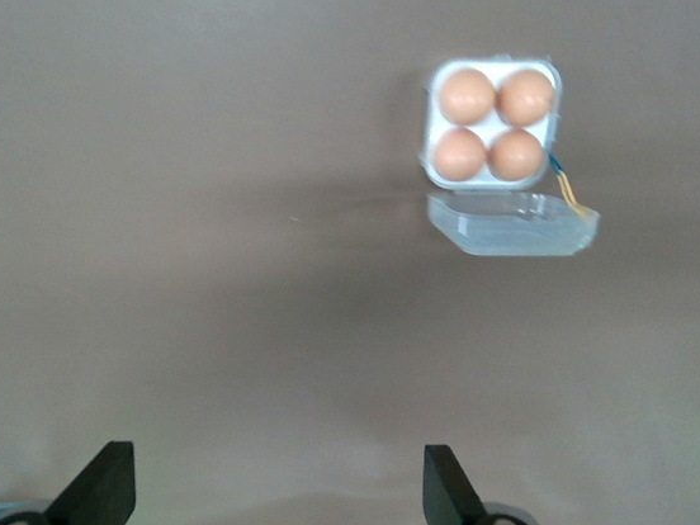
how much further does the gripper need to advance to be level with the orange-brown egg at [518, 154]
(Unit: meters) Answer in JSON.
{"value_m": 0.225}

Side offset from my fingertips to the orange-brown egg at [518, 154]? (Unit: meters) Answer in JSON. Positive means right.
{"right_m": 0.169}

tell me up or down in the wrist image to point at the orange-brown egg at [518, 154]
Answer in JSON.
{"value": "up"}

